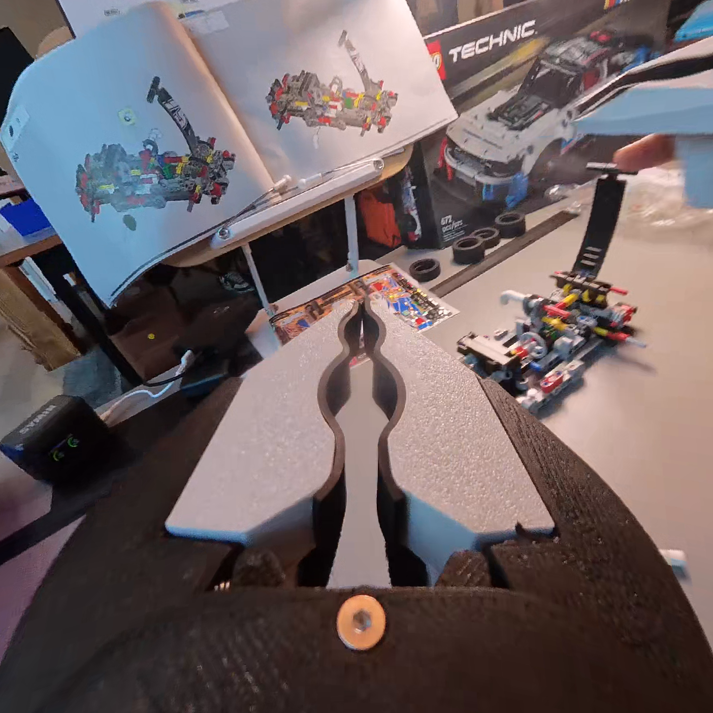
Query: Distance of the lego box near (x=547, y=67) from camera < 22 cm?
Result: no
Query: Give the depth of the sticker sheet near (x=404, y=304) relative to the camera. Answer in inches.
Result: 20.3
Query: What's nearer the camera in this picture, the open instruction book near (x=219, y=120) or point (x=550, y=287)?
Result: open instruction book near (x=219, y=120)
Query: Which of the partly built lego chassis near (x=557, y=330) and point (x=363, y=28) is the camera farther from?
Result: point (x=363, y=28)
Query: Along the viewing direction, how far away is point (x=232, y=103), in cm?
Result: 40.8
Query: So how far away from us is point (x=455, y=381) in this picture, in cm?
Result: 9.6
